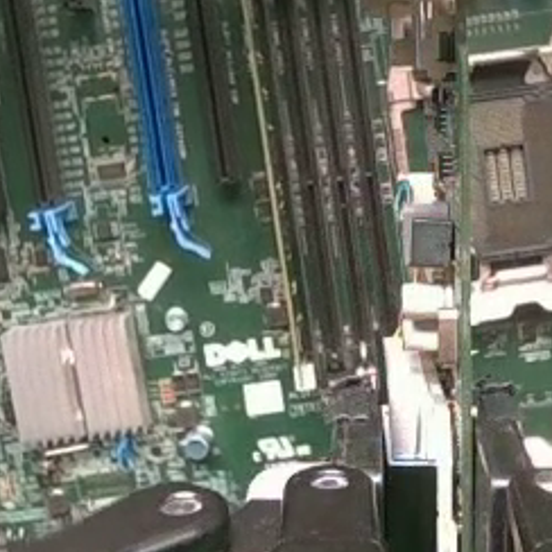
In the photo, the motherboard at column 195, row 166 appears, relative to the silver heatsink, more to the right.
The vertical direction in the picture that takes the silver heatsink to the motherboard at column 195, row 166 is up.
